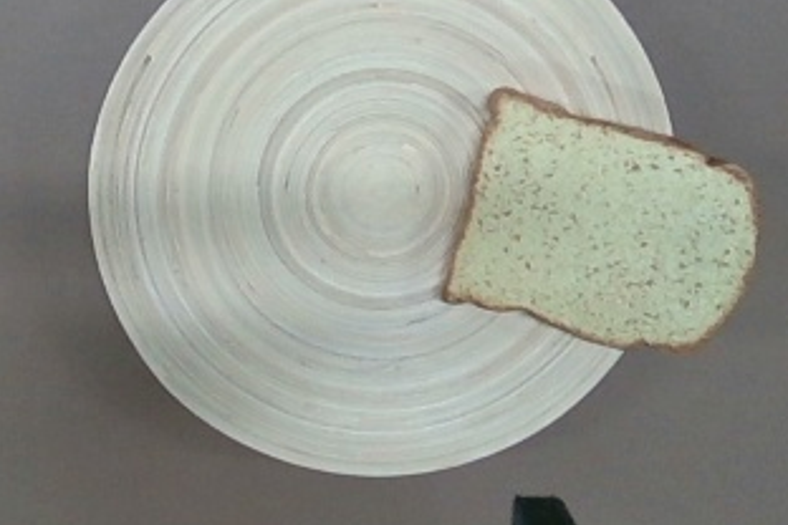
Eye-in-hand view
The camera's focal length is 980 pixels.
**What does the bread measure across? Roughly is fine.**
About 5 inches.

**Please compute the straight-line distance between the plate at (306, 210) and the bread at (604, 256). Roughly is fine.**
6 inches or so.

